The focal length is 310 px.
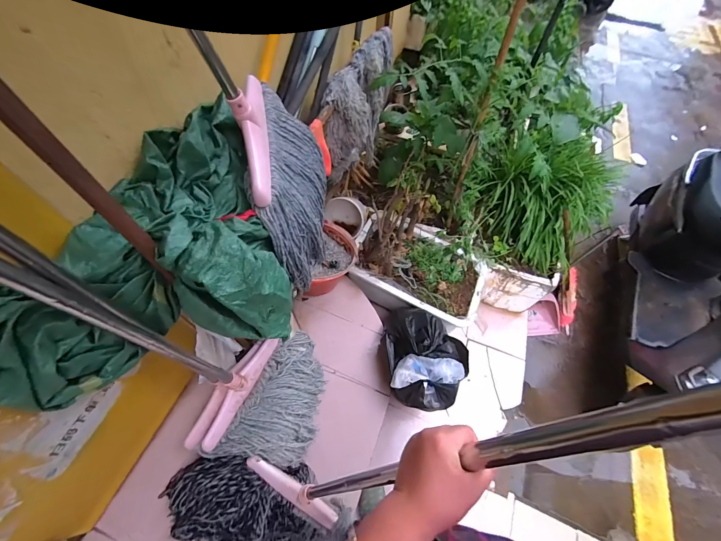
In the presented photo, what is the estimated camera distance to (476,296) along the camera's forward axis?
1223 mm

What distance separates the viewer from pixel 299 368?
880 millimetres

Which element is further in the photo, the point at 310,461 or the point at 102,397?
the point at 310,461

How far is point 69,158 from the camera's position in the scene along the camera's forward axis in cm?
33.0

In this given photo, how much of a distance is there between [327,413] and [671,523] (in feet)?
4.859

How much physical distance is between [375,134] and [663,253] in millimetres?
1478

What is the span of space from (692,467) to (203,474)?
6.560 ft

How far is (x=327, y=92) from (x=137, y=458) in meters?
1.103

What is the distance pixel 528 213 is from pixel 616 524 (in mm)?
1341

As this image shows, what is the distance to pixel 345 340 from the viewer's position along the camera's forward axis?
1164 millimetres

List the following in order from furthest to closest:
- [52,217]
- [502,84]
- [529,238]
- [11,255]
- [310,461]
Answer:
1. [529,238]
2. [310,461]
3. [502,84]
4. [52,217]
5. [11,255]

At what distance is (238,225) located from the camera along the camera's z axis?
52.5cm

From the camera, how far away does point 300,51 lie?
2.781 feet

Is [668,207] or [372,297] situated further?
[668,207]

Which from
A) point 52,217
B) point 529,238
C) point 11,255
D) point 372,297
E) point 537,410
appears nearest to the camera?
point 11,255

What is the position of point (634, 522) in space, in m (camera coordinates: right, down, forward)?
(1.114, 1.026, 1.242)

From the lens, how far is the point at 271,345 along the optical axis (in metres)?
0.878

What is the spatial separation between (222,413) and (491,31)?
1306 mm

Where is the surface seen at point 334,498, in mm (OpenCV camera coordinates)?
(-72, 644, 860)

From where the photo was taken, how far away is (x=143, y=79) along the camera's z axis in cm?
50.6

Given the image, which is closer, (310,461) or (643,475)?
(310,461)

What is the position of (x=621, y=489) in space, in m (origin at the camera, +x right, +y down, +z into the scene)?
(1.104, 0.923, 1.288)

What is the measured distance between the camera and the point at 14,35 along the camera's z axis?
0.349 metres
